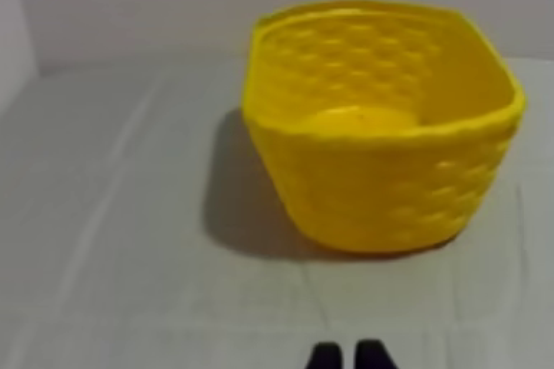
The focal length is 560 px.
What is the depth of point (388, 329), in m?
0.359
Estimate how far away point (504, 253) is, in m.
0.408
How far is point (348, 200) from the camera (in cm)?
35.4
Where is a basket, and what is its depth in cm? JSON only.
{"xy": [386, 101], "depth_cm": 53.8}
